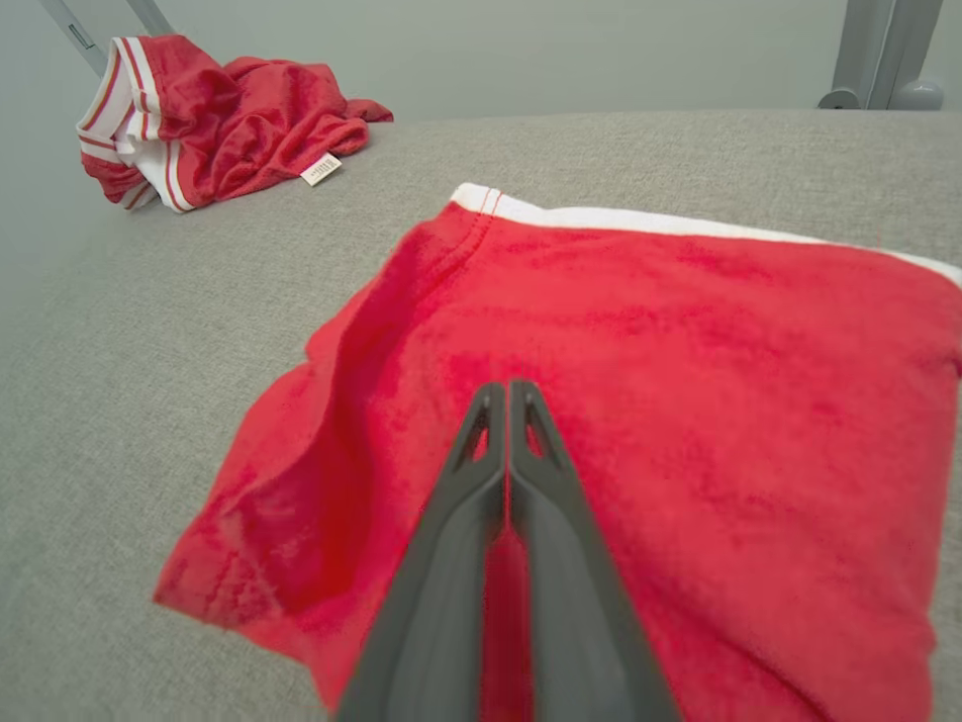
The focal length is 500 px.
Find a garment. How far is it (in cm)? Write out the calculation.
Position in the image: (199, 131)
Edge pixels: (82, 117), (367, 134)
Size in pixels = √((367 - 82)² + (134 - 117)²) = 286 px
Actual size ≈ 21.4 cm
Depth = focal length × actual size / size in pixels = 500 × 21.4 / 286 = 37.4 cm
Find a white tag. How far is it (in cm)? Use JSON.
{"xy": [324, 164], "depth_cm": 34.9}
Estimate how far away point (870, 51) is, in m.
0.44
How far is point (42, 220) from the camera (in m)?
0.74
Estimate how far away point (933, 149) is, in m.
0.22
